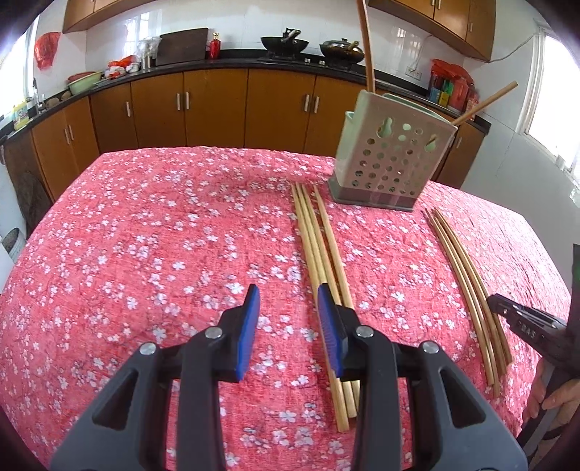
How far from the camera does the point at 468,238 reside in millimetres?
270

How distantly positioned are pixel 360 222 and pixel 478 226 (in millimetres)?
278

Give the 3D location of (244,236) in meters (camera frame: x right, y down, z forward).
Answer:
(-0.043, 0.000, 0.212)

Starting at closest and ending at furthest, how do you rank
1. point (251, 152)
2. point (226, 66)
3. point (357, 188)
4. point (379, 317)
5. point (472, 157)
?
point (379, 317), point (357, 188), point (251, 152), point (226, 66), point (472, 157)

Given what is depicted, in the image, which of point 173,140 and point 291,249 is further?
point 173,140

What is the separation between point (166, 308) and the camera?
0.15 m

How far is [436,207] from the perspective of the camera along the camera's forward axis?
31.5 cm

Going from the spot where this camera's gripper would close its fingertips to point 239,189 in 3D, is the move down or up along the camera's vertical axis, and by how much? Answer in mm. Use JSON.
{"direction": "up", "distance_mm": 93}

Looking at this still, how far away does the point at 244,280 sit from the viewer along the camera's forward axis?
178 millimetres

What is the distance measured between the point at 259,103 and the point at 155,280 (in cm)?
123.0

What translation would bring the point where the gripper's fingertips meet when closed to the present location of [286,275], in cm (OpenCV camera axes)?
(-0.2, -0.2, 5.6)

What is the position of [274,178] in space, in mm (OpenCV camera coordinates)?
(-19, -79, 293)

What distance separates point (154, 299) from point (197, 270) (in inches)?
1.80

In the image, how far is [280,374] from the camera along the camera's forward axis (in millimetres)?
128

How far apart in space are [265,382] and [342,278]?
10.6cm

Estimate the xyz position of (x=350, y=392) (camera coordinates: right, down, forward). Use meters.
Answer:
(0.042, 0.105, 0.119)

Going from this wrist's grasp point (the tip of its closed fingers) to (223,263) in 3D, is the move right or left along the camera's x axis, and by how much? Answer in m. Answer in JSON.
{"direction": "left", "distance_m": 0.057}

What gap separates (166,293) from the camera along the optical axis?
15.6 cm

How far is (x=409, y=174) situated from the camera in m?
0.24

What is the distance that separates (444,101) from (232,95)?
1.71 metres

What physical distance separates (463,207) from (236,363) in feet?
1.54

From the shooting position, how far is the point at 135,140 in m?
1.13

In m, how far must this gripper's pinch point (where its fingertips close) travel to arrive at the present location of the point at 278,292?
0.05

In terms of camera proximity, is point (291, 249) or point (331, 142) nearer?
point (291, 249)

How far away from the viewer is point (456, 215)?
1.028 feet

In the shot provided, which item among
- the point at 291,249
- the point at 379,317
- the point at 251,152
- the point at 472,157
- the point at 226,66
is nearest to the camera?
the point at 379,317

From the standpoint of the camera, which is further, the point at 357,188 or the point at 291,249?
the point at 357,188
